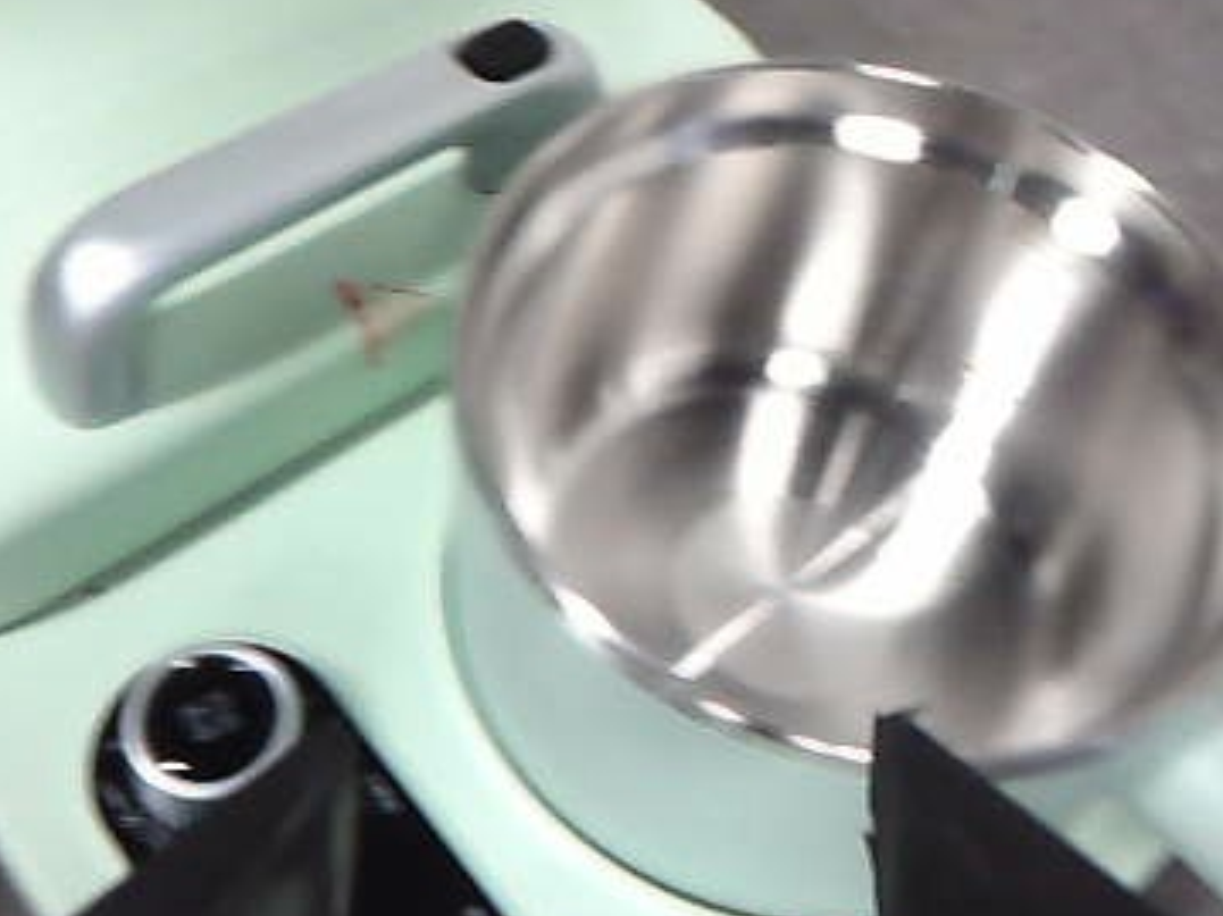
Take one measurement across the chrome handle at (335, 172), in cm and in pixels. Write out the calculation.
Physical size ≈ 13.3 cm
Opposite edges: (32, 361), (561, 32)
Size in pixels = √((561 - 32)² + (361 - 32)²) = 623 px
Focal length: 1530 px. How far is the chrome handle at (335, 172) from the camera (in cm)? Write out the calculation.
Depth = focal length · physical size / size in pixels = 1530 · 13.3 / 623 = 32.7 cm
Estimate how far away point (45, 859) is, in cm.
29.8
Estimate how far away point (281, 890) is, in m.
0.100
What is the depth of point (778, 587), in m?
0.340
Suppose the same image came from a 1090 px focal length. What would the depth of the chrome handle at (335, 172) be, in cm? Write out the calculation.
Depth = focal length · physical size / size in pixels = 1090 · 13.3 / 623 = 23.3 cm
